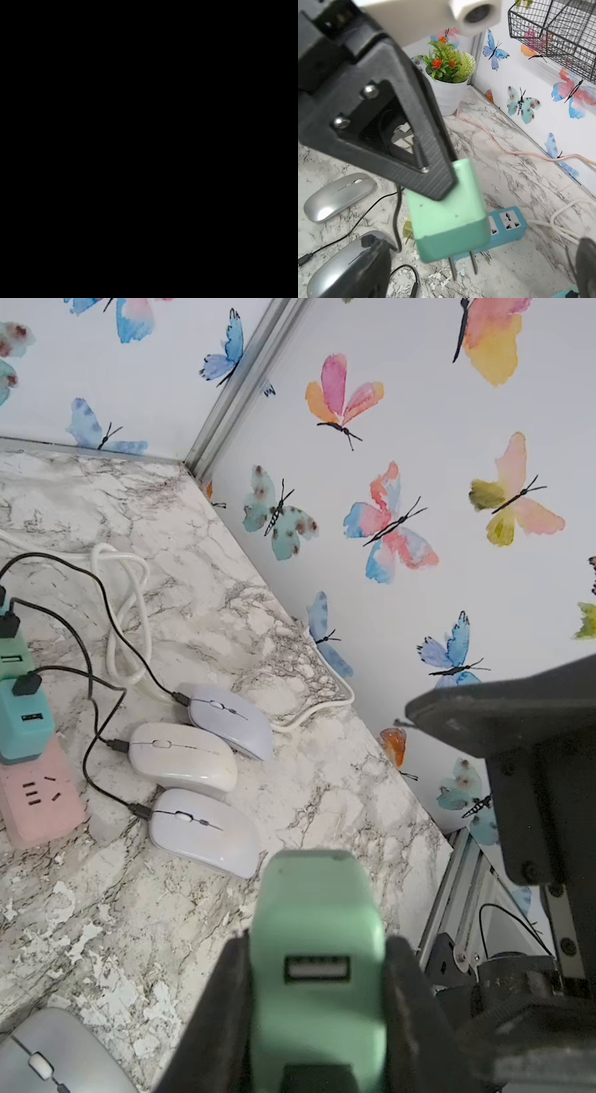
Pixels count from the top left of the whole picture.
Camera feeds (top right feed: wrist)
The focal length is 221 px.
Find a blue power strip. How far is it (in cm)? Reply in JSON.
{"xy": [505, 225], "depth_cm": 40.7}
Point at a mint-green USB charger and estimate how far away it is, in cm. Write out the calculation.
Position in the image: (451, 215)
Endpoints: (411, 221), (485, 201)
Span in pixels = √((485 − 411)² + (221 − 201)²) = 77 px
Actual span ≈ 3.9 cm
Distance = focal length × actual span / span in pixels = 221 × 3.9 / 77 = 11.2 cm
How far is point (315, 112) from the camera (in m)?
0.105
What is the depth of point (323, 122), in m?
0.105
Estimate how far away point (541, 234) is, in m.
0.446
